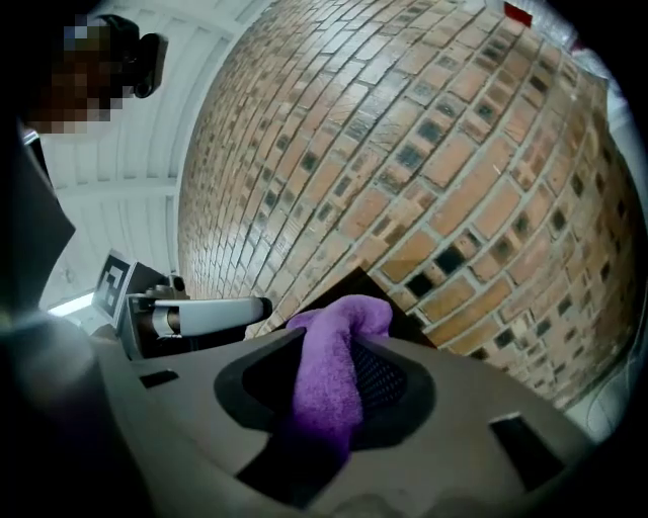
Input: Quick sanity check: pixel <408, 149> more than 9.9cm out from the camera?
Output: Yes.
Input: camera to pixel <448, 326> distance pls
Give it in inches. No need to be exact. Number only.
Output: 10
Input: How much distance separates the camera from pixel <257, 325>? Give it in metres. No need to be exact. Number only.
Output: 0.62
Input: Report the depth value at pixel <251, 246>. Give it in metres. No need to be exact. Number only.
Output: 0.51
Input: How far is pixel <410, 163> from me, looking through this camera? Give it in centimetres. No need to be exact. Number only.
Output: 23
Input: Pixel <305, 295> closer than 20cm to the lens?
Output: No.
